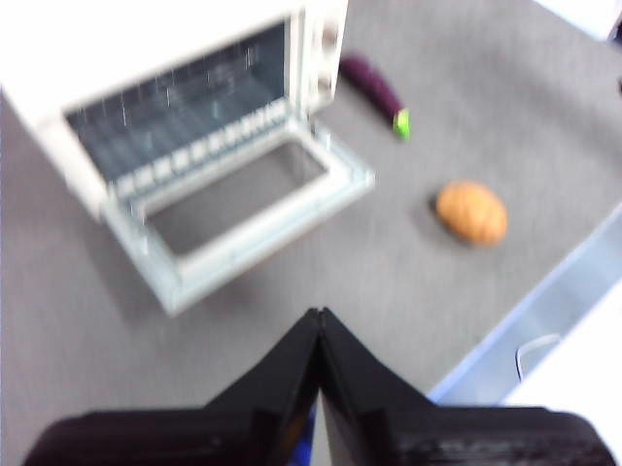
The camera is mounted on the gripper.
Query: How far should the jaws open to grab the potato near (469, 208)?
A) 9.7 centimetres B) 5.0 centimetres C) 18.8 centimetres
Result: A) 9.7 centimetres
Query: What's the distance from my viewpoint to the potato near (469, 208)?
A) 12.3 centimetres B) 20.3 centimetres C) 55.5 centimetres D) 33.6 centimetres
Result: C) 55.5 centimetres
